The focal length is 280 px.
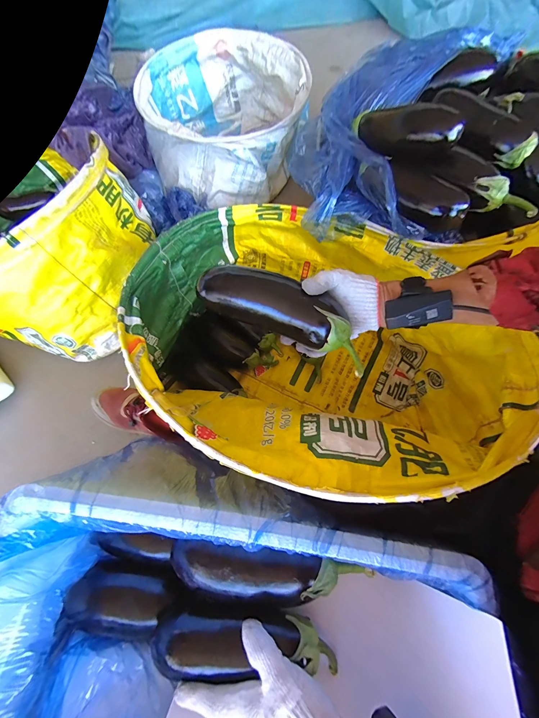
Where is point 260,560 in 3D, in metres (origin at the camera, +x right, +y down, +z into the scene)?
(-0.011, 0.249, 0.341)

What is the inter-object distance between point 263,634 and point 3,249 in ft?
2.24

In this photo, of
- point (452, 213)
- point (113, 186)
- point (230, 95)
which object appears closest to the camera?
point (452, 213)

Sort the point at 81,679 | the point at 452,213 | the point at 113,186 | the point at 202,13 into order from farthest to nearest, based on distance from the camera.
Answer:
the point at 202,13
the point at 113,186
the point at 452,213
the point at 81,679

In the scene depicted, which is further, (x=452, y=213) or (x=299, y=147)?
(x=299, y=147)

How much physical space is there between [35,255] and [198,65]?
91.8 centimetres

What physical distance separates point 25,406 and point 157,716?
0.67 meters

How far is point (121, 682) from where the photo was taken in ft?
1.11

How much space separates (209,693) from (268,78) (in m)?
1.42

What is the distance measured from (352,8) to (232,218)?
1.61 m

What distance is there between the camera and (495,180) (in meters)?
0.43

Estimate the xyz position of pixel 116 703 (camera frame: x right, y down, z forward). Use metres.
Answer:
(-0.184, 0.415, 0.332)

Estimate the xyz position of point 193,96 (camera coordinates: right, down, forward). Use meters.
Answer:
(-0.270, -0.933, 0.978)

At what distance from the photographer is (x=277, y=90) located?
0.94m

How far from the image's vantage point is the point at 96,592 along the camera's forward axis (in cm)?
37.9

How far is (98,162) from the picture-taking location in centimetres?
57.0

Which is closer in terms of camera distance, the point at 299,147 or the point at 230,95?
the point at 299,147

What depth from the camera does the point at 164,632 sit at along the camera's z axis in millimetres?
337

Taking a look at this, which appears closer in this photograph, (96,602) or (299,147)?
(96,602)

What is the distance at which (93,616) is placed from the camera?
366mm

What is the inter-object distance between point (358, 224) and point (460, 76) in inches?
14.29

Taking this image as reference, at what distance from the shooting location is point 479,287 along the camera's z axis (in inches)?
12.12

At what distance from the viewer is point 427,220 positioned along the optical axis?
474 mm
